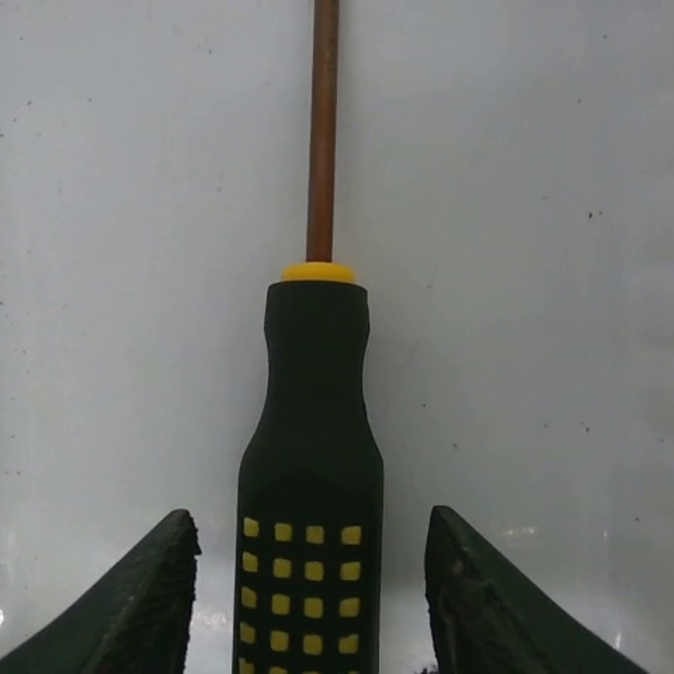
Is the white bin at (x=42, y=281) on the gripper's right or left side? Format: JSON
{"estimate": "left"}

Report fingertip-to-screwdriver at (x=312, y=435) range. (in cm) No need to be exact. Format: JSON
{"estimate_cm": 2}

Relative to the claw's center line in the wrist camera, how far up or down is the white bin at (x=42, y=281)? (in cm) No need to be exact. Format: JSON Positive means down.
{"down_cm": -3}

